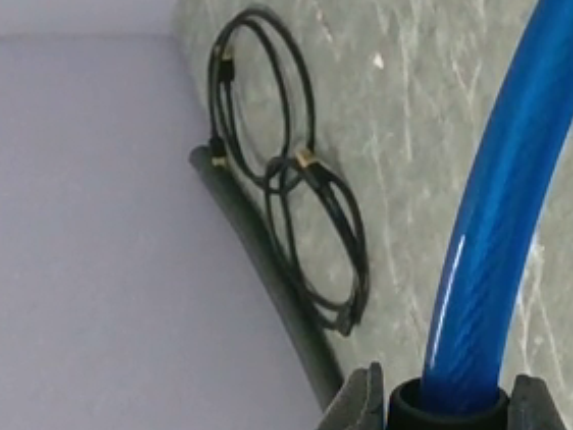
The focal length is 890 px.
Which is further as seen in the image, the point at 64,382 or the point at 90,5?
the point at 90,5

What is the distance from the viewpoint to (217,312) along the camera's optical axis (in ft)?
2.842

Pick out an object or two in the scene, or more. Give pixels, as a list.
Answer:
- blue cable (529, 143)

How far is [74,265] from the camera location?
2.799ft

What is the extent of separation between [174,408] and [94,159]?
25.3cm

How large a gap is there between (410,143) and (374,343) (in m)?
0.181

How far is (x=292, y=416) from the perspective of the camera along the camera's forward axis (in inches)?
32.92

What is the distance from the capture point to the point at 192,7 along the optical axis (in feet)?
2.948

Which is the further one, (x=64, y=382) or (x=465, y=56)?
(x=64, y=382)

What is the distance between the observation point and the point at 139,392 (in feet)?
2.672

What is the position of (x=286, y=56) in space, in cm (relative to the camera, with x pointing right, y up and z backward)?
(0.3, 12.5, -72.5)

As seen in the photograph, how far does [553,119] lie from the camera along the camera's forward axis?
119mm

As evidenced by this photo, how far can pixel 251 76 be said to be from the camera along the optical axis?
79.7 cm

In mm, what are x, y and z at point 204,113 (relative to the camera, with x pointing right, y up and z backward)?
(-78, 103, -962)

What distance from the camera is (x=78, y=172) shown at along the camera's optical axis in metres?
0.897

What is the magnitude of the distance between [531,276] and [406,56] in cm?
16.6

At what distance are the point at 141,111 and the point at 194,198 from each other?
0.105 metres

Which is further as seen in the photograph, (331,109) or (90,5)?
(90,5)
